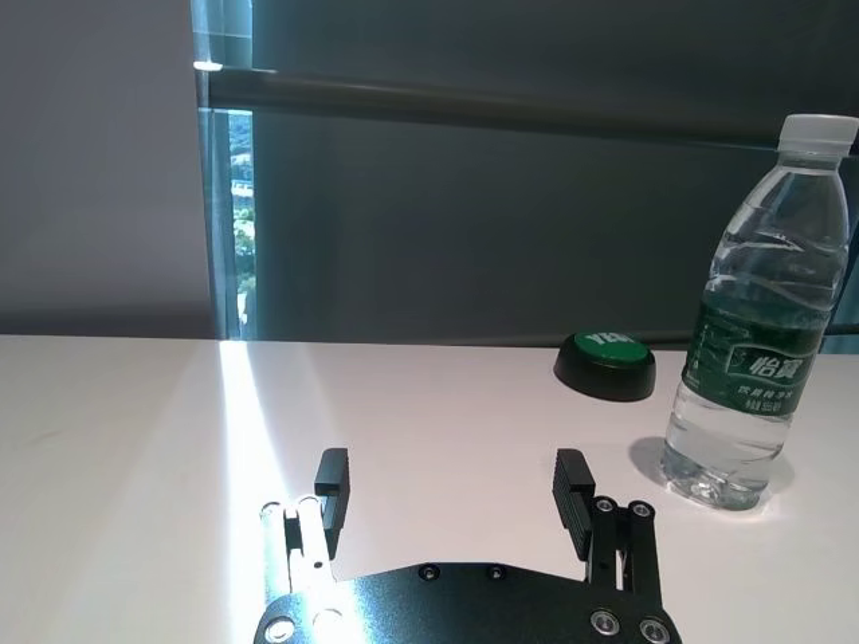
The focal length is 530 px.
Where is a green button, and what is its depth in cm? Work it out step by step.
Pixel: (615, 348)
Edges: (575, 340), (647, 352)
Size in pixels = sqrt((647 - 575)^2 + (352 - 340)^2) = 73 px
Actual size: about 6.1 cm
Distance from the camera = focal length * actual size / size in pixels = 530 * 6.1 / 73 = 44.3 cm
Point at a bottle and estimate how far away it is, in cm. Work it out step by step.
Pixel: (780, 262)
Edges: (707, 503), (823, 116)
Size in pixels = sqrt((823 - 707)^2 + (503 - 116)^2) = 404 px
Actual size: about 22.2 cm
Distance from the camera = focal length * actual size / size in pixels = 530 * 22.2 / 404 = 29.1 cm
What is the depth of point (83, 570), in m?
0.245
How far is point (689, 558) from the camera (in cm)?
28.0
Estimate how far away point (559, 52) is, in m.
0.905
